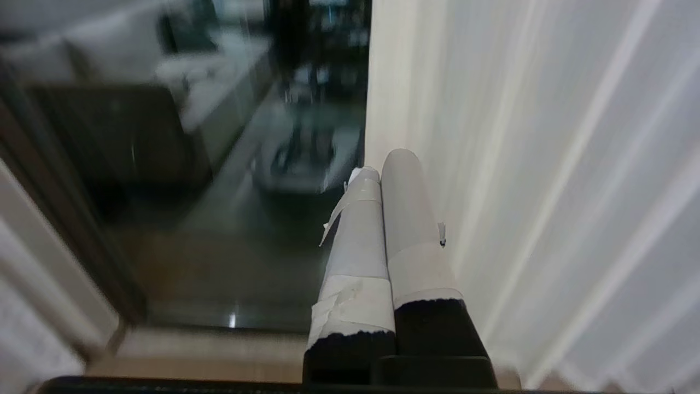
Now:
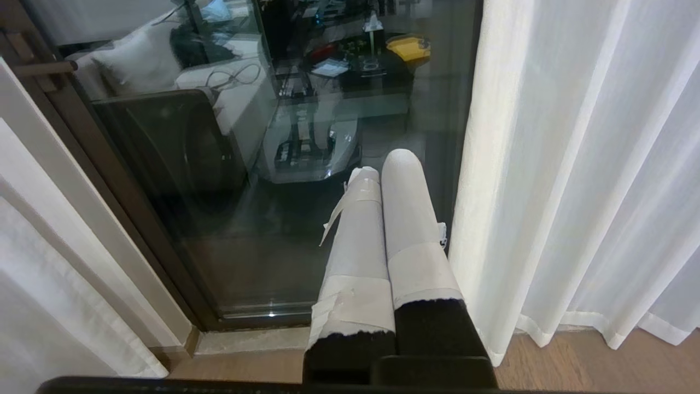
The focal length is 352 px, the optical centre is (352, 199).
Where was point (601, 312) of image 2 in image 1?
[524, 352]
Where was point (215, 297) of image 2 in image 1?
[144, 293]
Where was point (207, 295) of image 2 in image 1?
[134, 291]
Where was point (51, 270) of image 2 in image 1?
out of view
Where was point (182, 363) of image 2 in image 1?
[104, 358]
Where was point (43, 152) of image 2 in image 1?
out of view
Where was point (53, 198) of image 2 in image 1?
out of view
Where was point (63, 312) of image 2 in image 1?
out of view
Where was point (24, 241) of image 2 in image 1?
out of view
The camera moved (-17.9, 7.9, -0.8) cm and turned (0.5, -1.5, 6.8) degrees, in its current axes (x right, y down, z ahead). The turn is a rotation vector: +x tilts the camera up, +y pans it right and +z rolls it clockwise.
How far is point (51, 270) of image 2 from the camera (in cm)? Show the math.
Same point in image 1: out of view, so can't triangulate
Depth ~ 88.8 cm
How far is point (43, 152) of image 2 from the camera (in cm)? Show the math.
Same point in image 1: out of view, so can't triangulate
Depth ~ 79.5 cm
